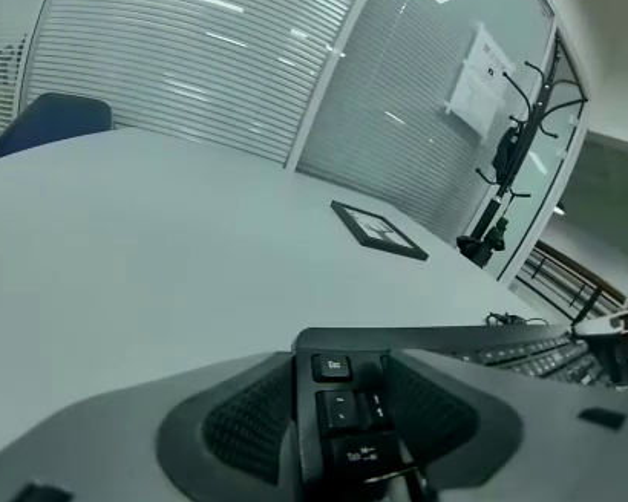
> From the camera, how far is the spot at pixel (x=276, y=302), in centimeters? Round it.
19 centimeters.
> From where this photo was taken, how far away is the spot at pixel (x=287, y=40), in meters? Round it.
0.57 meters.
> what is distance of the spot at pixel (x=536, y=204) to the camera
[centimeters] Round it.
138 centimeters.
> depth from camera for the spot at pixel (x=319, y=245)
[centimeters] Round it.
31 centimeters.
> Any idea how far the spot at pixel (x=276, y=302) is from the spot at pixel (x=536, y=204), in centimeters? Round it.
225 centimeters.
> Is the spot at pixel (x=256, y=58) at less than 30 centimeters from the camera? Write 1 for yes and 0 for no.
0
